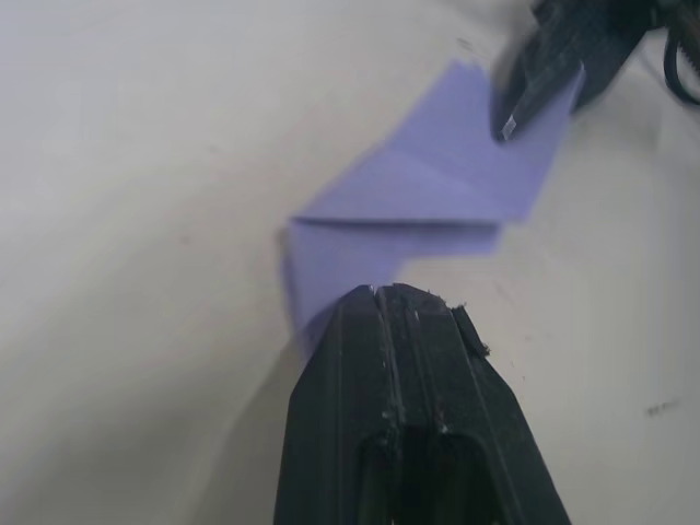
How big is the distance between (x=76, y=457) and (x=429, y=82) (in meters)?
0.16

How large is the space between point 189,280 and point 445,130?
99 mm

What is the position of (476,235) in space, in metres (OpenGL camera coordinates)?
(0.037, 0.008, -0.128)

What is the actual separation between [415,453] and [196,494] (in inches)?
1.97

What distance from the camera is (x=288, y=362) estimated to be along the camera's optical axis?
97 millimetres

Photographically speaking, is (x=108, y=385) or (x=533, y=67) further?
(x=533, y=67)

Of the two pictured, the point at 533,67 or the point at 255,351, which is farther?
the point at 533,67

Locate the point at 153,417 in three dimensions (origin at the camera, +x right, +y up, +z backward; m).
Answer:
(-0.040, -0.032, -0.088)

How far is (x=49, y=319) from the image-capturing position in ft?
0.30

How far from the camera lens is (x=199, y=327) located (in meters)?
0.10

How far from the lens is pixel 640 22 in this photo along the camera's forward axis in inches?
6.14

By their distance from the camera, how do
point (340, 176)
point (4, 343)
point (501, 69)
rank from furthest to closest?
1. point (501, 69)
2. point (340, 176)
3. point (4, 343)

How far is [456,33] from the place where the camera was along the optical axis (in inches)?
7.28

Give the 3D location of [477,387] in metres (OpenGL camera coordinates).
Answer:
(0.018, -0.018, -0.062)

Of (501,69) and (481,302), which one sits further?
(501,69)

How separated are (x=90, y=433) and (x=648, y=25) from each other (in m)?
0.21

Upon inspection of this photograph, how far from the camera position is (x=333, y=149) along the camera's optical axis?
0.434ft

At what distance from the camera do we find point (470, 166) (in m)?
0.14

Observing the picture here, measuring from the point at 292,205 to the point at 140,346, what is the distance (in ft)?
0.17

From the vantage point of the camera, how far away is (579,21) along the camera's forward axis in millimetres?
150

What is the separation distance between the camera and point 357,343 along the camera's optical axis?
67mm

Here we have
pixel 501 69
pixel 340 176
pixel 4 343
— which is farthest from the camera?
pixel 501 69
